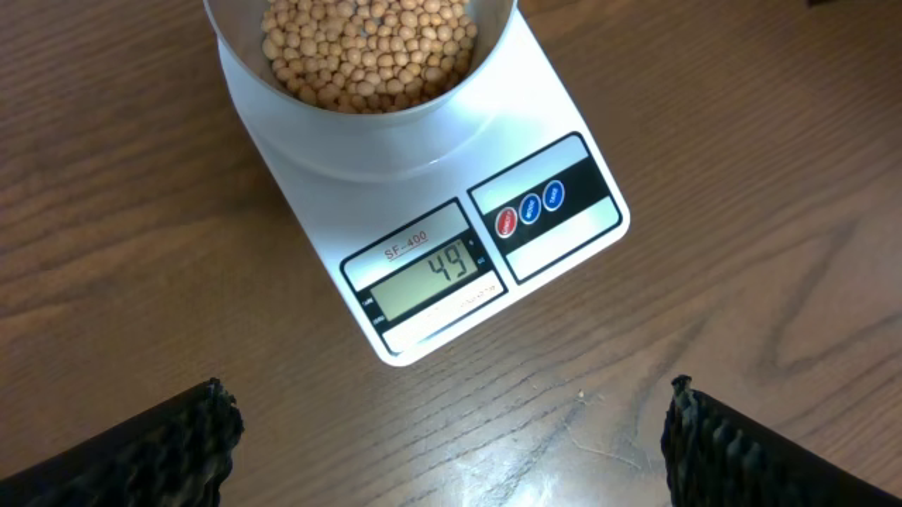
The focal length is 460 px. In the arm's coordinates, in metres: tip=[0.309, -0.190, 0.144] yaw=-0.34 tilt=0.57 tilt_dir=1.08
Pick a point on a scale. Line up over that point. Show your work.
Scale: pixel (465, 220)
Spot straight below the gripper: (427, 351)
Offset right in the picture ≈ 0.018 m
Offset up in the picture ≈ 0.066 m
Picture right, in the arm's axes = (cos(yaw), sin(yaw)) = (cos(-0.34), sin(-0.34)) = (0.943, -0.333)
Picture up, in the arm's axes = (-sin(yaw), cos(yaw)) = (0.333, 0.943)
Move = offset right · picture right + offset up · picture up = 0.018 · (0.943, -0.333) + 0.066 · (0.333, 0.943) = (0.039, 0.056) m
Goal = tip + move = (0.309, -0.190) + (0.039, 0.056) = (0.348, -0.134) m
Length of the move = √(0.039² + 0.056²) = 0.068 m
Lined up already (within 0.02 m)? 0.068 ≥ 0.02, so no
